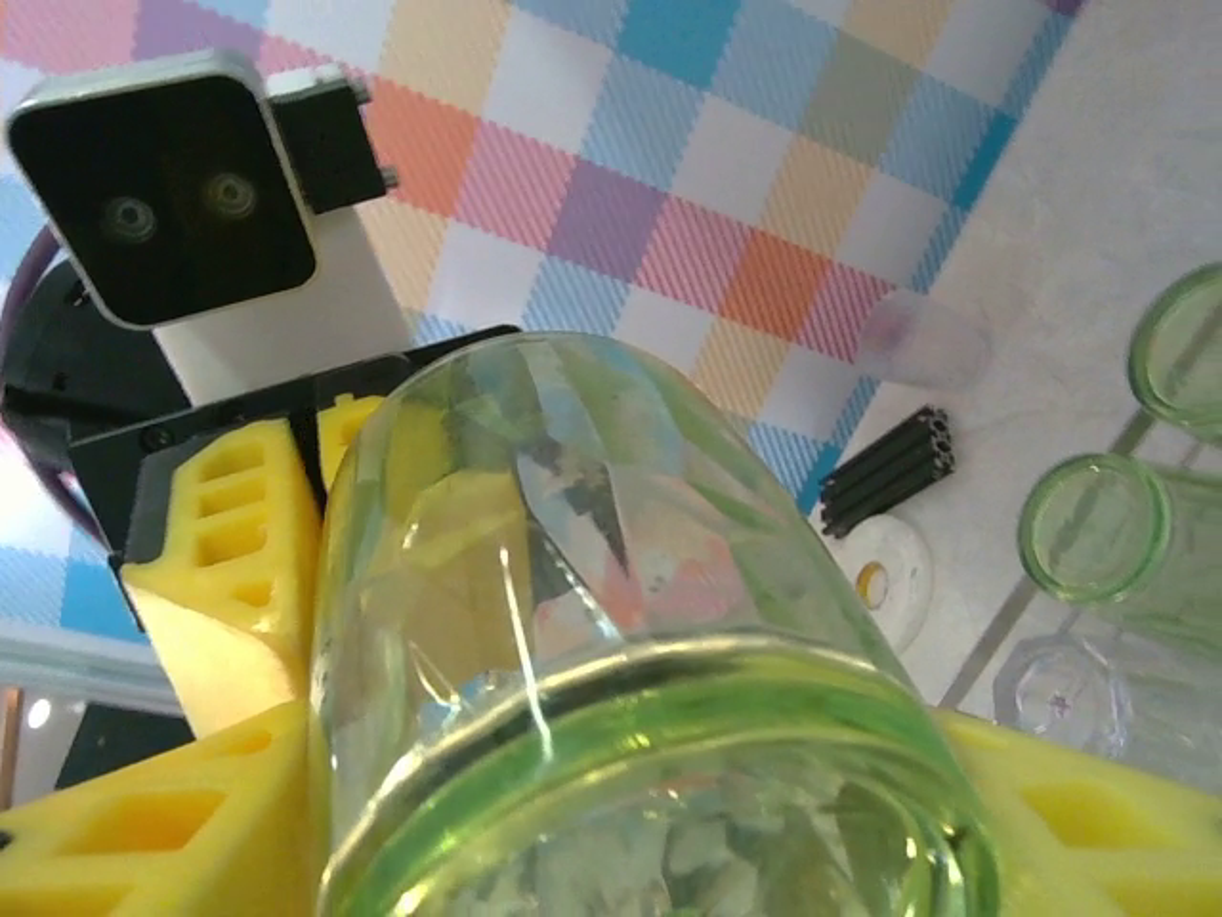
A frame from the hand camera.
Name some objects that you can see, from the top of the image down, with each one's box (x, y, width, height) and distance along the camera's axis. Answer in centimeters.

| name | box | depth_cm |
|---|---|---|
| checkered tablecloth | [0, 0, 1081, 636] | 67.7 |
| clear plastic cup | [855, 290, 136, 100] | 59.7 |
| white round tape roll | [829, 516, 105, 135] | 62.7 |
| clear plastic cup | [993, 634, 229, 159] | 30.9 |

